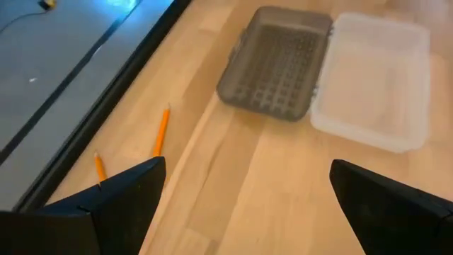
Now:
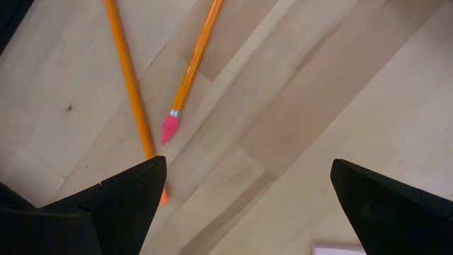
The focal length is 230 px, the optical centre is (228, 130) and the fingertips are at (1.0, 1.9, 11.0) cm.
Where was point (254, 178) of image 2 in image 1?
[204, 249]
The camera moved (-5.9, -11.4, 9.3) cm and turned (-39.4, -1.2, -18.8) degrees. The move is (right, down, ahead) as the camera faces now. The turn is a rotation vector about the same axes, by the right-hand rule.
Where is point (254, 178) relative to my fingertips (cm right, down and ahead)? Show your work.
Match in image 1: (204, 249)
Lens distortion: small
With the camera's turn undone = (204, 249) rotated by (39.4, 1.2, 18.8) degrees = (202, 71)
Shift in y = 71 - 178 = -107 px
Pixels from centre = 71 - 130 = -59 px
Depth = (focal length * move down - pixels from centre * move ahead) / shift = (230 * (-11.4) - (-59) * 9.3) / (-107) = (-2622 - (-548.7)) / (-107) = -2073.3 / (-107) = 19.4 cm
Right of the camera = (x - centre x) * depth / focal length = (254 - 228) * 19.4 / 230 = 2.2 cm
Down from the camera = (y - centre y) * depth / focal length = (178 - 130) * 19.4 / 230 = 4.0 cm
From the fingertips = (right, down, depth) - fingertips = (2.2, 4.0, 19.4) - (1.0, 1.9, 11.0) = (1.2, 2.1, 8.4) cm
Between the fingers? no
